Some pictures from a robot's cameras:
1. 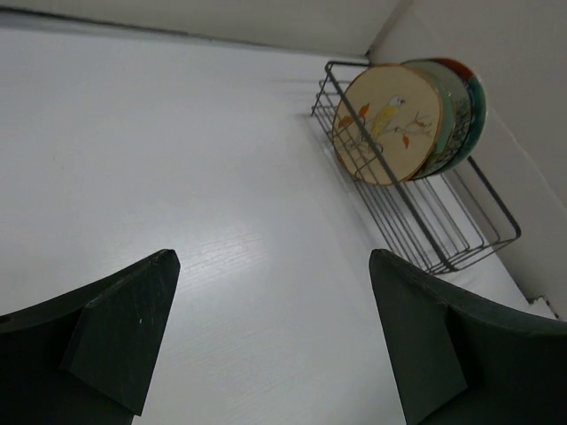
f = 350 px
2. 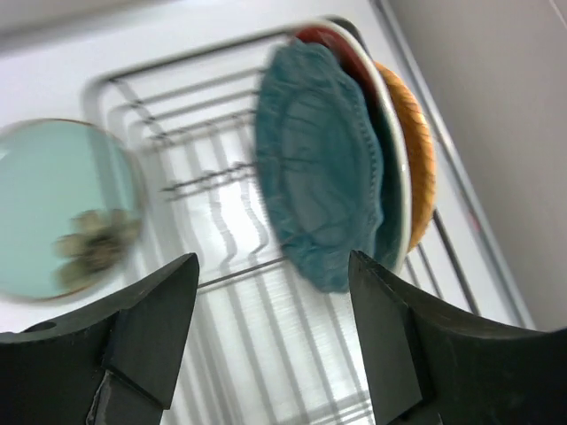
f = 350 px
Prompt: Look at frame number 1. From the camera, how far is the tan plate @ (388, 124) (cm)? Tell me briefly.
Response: Close to 57.4 centimeters.

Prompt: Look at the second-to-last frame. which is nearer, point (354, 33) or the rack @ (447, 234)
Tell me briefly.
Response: the rack @ (447, 234)

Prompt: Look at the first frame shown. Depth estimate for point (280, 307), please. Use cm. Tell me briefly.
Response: Maybe 45.4 centimeters.

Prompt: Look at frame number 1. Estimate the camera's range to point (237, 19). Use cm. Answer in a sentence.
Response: Point (237, 19) sits about 67.1 centimeters away.

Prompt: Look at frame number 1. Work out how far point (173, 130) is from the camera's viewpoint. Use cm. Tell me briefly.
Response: Somewhere near 51.1 centimeters.

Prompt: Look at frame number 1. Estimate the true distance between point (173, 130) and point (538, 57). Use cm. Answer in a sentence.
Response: It comes to 70.6 centimeters.

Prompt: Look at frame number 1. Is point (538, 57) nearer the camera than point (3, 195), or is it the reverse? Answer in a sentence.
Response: I'd say point (3, 195).

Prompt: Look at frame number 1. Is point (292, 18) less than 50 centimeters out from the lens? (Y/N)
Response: N

